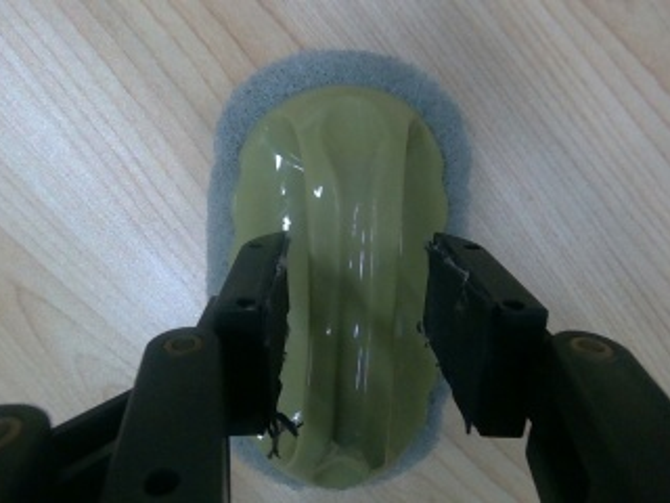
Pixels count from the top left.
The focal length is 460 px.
Any idea how far the sponge at (348,210) is from the point at (666,147)?

13.3 cm

In three-dimensional space, how far apart are the point at (72,187) and the point at (239,462)?

11.2 cm

depth of the point at (239,462)

16.3 cm

